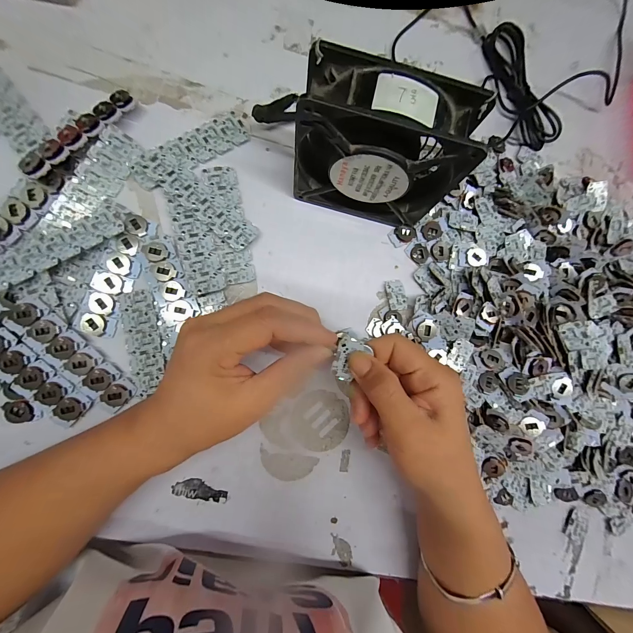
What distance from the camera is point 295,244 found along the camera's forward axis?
278 mm

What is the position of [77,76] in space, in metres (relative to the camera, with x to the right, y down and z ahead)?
(-0.216, -0.216, 0.263)

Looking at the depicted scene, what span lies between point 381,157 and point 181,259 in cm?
17.9

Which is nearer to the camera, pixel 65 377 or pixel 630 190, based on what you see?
pixel 65 377

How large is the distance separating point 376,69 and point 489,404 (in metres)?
0.279

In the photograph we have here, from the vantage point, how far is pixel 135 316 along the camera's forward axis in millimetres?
247

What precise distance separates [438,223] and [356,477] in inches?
10.11

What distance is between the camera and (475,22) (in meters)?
0.322

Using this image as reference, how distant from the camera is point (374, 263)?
289 mm

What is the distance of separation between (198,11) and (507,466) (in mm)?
535

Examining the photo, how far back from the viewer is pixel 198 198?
0.845 feet

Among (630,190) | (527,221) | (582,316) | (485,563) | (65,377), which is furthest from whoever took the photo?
(630,190)

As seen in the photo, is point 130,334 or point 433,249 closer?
point 130,334

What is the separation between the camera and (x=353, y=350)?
0.203 m

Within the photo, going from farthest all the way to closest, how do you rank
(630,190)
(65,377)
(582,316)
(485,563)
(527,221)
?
1. (630,190)
2. (527,221)
3. (582,316)
4. (65,377)
5. (485,563)

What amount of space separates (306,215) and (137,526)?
305 mm

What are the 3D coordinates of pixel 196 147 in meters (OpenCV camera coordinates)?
(-0.110, -0.155, 0.268)

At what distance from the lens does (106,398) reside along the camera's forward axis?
0.237 m

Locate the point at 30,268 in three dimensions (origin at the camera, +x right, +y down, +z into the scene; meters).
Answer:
(-0.223, -0.038, 0.228)

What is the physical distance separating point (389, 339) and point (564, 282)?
21.5cm

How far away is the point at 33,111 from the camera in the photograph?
0.250 metres

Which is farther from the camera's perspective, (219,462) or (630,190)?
(630,190)

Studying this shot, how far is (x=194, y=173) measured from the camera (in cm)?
26.3
